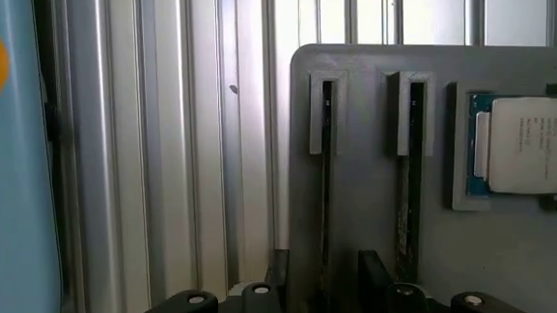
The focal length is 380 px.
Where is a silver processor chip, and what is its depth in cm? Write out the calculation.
Location: (532, 153)
Opposite edges: (530, 193), (535, 97)
Size in pixels = sqrt((535 - 530)^2 + (193 - 97)^2) = 96 px
Physical size ≈ 4.2 cm
Distance = focal length * physical size / size in pixels = 380 * 4.2 / 96 = 16.6 cm
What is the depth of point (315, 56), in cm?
18.0
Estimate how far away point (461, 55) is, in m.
0.178
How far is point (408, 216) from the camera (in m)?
0.166
